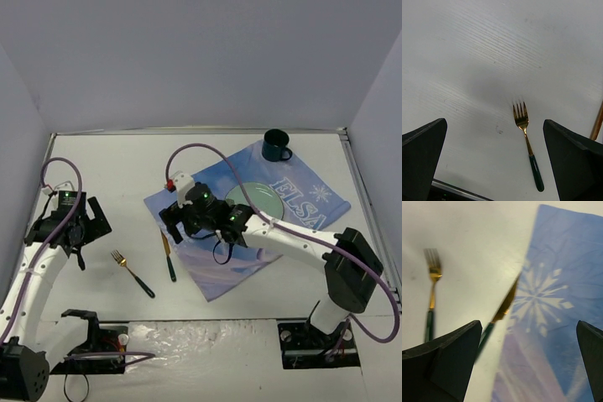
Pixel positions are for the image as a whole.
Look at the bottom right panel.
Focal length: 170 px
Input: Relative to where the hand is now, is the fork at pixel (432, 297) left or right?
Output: Left
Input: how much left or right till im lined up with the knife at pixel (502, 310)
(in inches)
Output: 1.8 inches left
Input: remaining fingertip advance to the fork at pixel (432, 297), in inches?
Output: 4.5 inches
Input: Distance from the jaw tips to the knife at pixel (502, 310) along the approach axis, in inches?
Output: 3.6 inches
